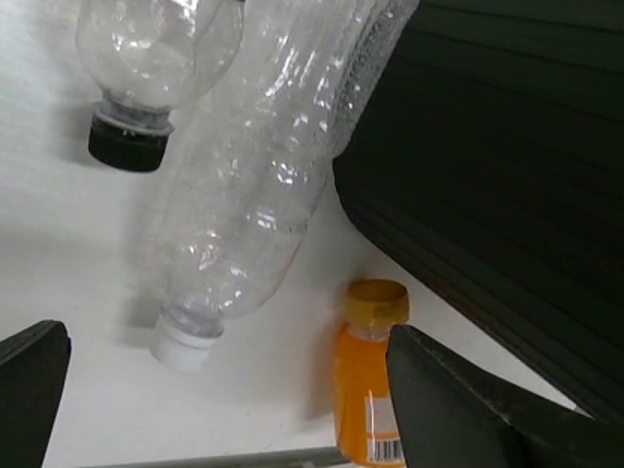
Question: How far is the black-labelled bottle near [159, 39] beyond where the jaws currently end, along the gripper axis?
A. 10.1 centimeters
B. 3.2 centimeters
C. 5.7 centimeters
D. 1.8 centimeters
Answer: A

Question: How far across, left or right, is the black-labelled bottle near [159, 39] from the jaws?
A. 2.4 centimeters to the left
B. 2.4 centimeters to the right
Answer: A

